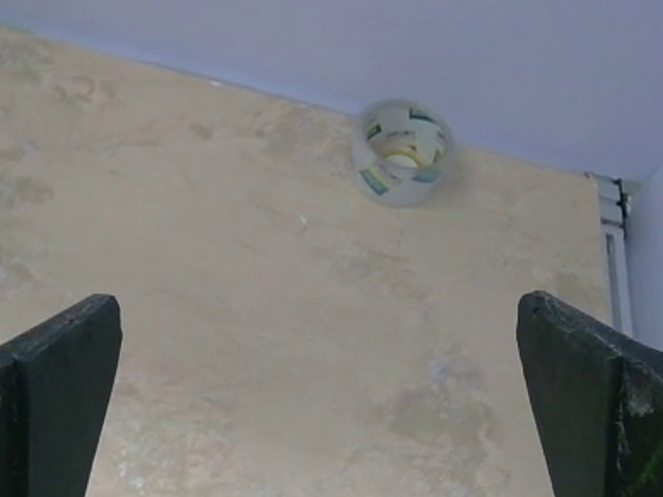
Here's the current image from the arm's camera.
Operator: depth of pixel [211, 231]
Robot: ~0.579 m
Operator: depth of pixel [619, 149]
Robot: ~0.685 m
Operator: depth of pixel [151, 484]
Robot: ~0.457 m
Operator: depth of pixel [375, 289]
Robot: ~0.576 m
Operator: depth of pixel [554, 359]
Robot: ~0.128 m
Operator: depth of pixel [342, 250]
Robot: ~0.593 m
